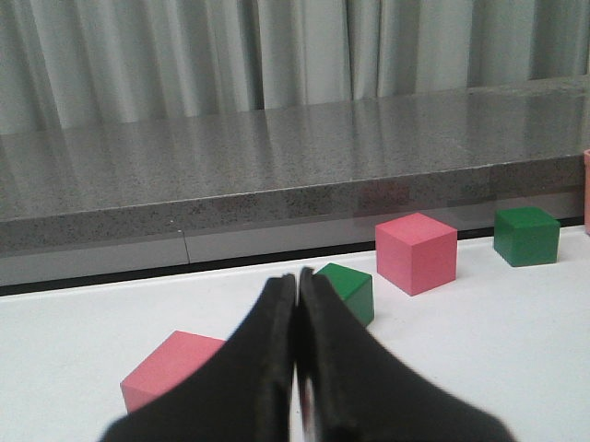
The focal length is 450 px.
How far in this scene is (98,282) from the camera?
560 mm

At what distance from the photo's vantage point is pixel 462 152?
588mm

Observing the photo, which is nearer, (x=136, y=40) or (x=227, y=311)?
(x=227, y=311)

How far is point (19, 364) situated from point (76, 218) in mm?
163

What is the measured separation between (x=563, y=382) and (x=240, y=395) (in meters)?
0.37

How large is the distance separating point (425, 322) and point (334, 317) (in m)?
0.36

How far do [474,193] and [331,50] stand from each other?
649 mm

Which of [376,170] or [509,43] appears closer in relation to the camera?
[376,170]

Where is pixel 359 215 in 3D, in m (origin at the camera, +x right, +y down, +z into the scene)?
(0.077, 0.018, 0.548)

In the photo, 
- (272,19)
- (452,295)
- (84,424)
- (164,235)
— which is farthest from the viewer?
(272,19)

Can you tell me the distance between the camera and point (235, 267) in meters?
0.56

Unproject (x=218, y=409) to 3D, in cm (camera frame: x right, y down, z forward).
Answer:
(-1.1, 2.9, 6.2)

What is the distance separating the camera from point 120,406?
1.203 feet

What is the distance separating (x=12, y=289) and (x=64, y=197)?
0.410ft

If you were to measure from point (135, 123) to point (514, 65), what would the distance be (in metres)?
0.95

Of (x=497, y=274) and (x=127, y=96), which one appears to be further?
(x=127, y=96)

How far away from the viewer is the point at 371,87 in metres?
1.12

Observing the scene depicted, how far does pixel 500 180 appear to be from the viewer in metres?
0.54

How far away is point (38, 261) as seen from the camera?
541 millimetres

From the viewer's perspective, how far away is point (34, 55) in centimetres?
108.4

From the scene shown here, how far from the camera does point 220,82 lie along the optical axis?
1.11 m

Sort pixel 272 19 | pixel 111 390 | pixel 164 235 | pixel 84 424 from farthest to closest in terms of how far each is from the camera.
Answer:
pixel 272 19 > pixel 164 235 > pixel 111 390 > pixel 84 424

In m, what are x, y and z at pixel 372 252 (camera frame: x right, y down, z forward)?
(0.096, 0.065, 0.563)
